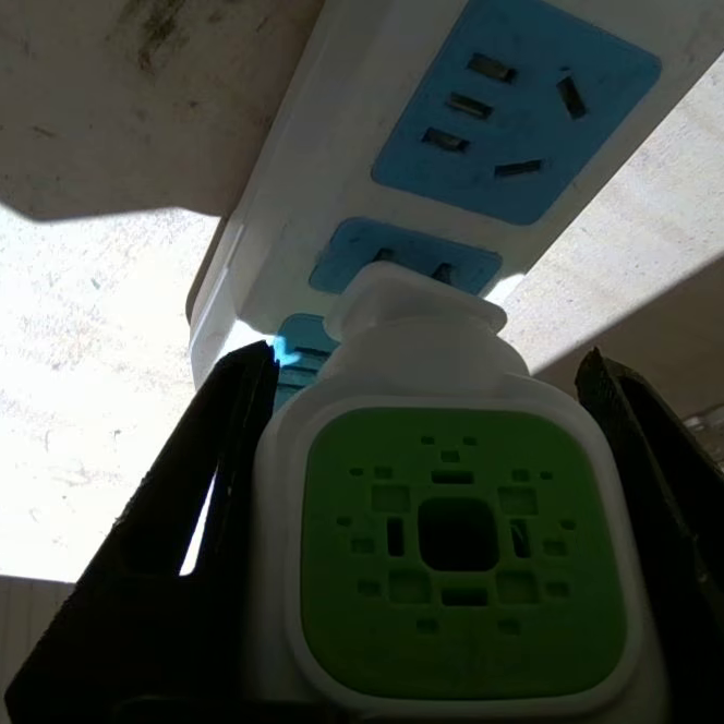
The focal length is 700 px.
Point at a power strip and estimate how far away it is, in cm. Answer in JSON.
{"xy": [468, 112], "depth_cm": 11.5}
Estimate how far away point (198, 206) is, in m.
0.15
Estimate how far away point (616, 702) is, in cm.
7.5
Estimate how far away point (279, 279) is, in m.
0.14
